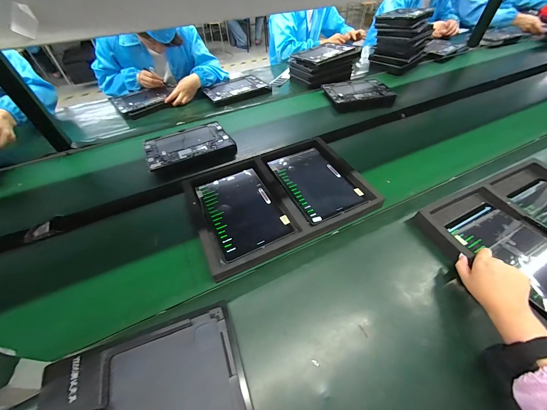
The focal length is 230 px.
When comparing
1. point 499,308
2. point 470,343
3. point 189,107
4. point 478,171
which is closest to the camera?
point 499,308

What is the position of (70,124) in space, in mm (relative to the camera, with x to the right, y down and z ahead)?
(-802, -319, 927)

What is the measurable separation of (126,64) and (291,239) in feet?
3.62

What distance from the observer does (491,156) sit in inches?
26.51

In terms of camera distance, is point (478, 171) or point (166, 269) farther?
point (478, 171)

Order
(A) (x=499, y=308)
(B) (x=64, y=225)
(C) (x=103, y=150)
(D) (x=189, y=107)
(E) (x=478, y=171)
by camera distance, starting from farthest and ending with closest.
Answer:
1. (D) (x=189, y=107)
2. (C) (x=103, y=150)
3. (E) (x=478, y=171)
4. (B) (x=64, y=225)
5. (A) (x=499, y=308)

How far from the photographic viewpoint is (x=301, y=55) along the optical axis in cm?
102.5

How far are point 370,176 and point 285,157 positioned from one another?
24.8 centimetres

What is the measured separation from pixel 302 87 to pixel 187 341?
1024mm

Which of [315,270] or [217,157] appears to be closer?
[315,270]

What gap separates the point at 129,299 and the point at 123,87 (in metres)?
0.97

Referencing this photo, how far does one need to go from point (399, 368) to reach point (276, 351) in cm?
19.9

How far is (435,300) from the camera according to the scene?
452mm

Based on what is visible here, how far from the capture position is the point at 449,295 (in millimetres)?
460

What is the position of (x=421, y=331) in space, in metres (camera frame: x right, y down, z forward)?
(0.258, 0.221, 0.410)

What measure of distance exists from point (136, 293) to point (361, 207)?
20.62 inches

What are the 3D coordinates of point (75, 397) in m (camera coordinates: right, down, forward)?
(-0.290, 0.282, 0.344)

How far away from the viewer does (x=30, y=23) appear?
0.14m

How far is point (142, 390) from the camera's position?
1.128 feet

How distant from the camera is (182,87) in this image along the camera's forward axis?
3.065ft

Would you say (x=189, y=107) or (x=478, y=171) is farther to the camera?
(x=189, y=107)

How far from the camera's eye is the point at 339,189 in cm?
60.8

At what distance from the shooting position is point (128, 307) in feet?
1.51
